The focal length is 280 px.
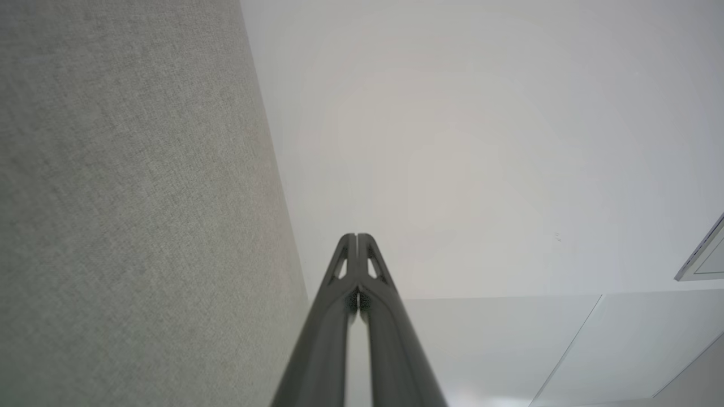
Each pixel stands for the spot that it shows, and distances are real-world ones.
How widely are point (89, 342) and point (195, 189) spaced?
11.2 cm

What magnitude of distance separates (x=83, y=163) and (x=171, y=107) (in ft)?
0.248

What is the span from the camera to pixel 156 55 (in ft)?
0.586

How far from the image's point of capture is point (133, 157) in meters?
0.158

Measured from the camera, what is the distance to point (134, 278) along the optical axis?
6.11 inches

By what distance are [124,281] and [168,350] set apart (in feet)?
0.197

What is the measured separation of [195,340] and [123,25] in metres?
0.210

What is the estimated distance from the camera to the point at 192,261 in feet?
0.662

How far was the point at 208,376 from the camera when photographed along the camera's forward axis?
0.211 m

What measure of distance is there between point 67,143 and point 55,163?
0.011 m

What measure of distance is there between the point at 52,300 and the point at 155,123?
11.1cm

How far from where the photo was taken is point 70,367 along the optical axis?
11.9 centimetres

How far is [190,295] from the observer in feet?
0.648

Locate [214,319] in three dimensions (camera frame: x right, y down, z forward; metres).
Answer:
(-0.115, 0.102, 0.222)

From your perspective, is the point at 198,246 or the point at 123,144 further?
the point at 198,246

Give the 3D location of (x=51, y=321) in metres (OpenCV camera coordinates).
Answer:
(-0.133, 0.056, 0.114)

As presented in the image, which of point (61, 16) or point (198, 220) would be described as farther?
point (198, 220)

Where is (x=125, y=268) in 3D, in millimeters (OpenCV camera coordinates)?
(-128, 41, 150)

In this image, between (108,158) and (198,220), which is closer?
(108,158)

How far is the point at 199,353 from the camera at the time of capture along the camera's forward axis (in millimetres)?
203

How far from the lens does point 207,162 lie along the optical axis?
0.227 metres
